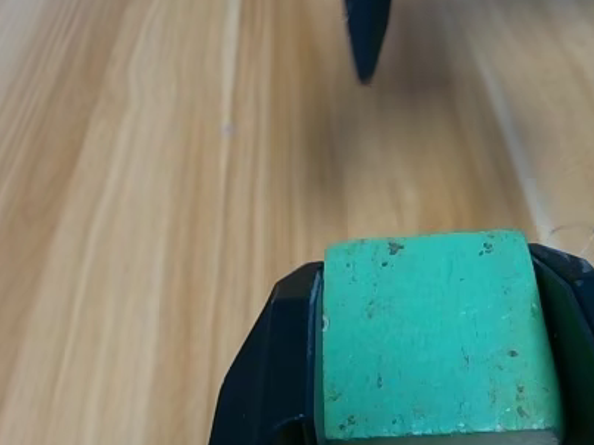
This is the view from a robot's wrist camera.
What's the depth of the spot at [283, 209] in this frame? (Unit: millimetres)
275
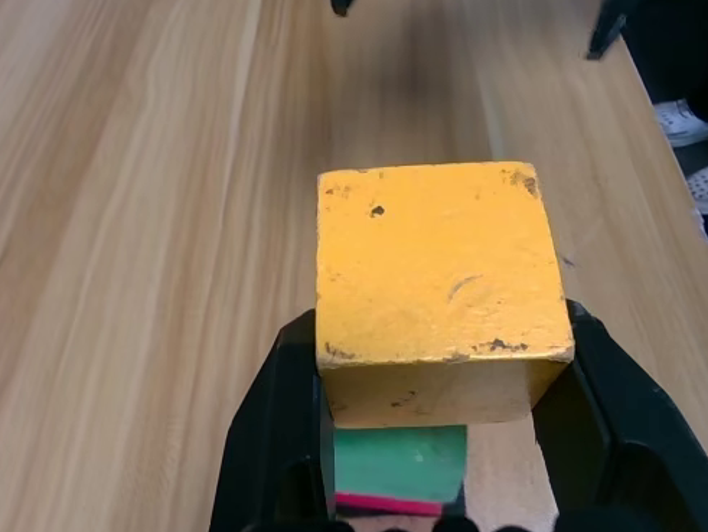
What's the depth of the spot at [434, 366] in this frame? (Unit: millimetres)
93
